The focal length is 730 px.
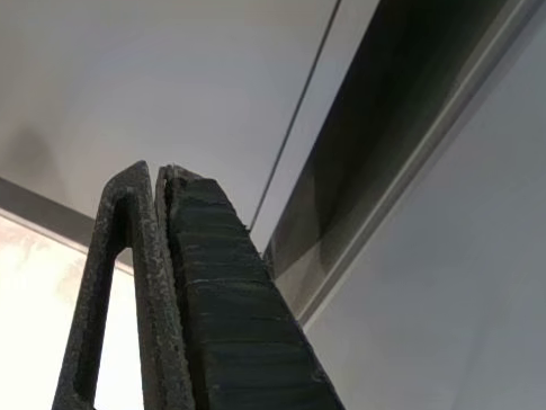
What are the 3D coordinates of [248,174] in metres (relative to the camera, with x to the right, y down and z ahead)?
(-0.024, -0.027, 0.633)

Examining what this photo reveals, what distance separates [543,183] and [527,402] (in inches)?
10.57

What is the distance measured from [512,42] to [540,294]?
0.586 feet

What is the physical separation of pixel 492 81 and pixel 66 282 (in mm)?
637

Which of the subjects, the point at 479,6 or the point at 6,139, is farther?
the point at 6,139

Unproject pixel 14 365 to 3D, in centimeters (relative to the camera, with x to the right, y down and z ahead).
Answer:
(-30.1, 18.8, 80.2)

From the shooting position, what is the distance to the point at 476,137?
0.363 metres

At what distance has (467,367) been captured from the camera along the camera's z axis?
22.56 inches

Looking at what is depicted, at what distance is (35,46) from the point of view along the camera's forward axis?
21.62 inches

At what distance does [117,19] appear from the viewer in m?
0.495

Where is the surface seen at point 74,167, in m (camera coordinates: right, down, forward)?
(-0.201, -0.039, 0.713)

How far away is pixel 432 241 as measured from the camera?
45.0 cm

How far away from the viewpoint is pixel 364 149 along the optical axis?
1.765 ft

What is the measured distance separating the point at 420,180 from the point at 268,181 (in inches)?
9.57

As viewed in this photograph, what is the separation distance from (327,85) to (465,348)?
210 millimetres

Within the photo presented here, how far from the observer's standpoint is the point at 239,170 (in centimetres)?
62.8

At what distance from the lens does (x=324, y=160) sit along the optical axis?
588 mm

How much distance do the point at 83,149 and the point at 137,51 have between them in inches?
7.22

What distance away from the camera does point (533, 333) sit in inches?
19.37
